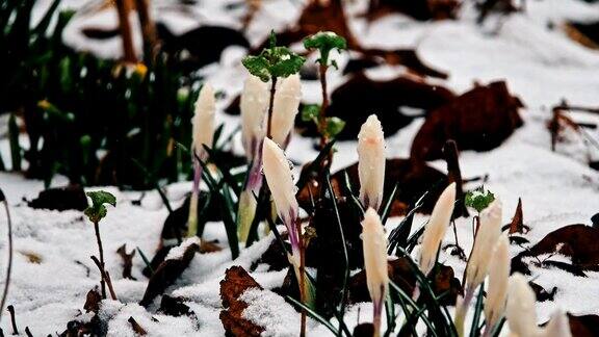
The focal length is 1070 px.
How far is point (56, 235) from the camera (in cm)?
52.4
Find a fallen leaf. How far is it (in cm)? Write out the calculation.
Position in the image: (469, 122)
Edge pixels: (412, 147), (519, 100)
Apparent span = √((519 - 412)² + (147 - 100)²) = 117 px
Real span ≈ 6.8 cm
Distance from the camera = focal length × real span / apparent span = 1070 × 6.8 / 117 = 62.2 cm
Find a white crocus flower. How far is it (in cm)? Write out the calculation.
Position in the image: (198, 148)
Edge pixels: (190, 236), (207, 84)
Apparent span = √((207 - 190)² + (236 - 84)²) = 153 px
Real span ≈ 7.0 cm
Distance from the camera = focal length × real span / apparent span = 1070 × 7.0 / 153 = 49.0 cm
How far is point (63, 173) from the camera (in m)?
0.632
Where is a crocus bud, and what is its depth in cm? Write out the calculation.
Position in the image: (281, 185)
Edge pixels: (267, 138), (296, 243)
Apparent span = √((296 - 267)² + (243 - 138)²) = 109 px
Real span ≈ 4.1 cm
Distance from the camera = focal length × real span / apparent span = 1070 × 4.1 / 109 = 40.2 cm
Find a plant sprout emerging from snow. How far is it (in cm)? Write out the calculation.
Position in the image: (253, 148)
Edge pixels: (242, 241), (257, 77)
Apparent span = √((257 - 242)² + (241 - 77)²) = 165 px
Real span ≈ 7.5 cm
Distance from the camera = focal length × real span / apparent span = 1070 × 7.5 / 165 = 48.6 cm
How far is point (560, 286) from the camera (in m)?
0.441
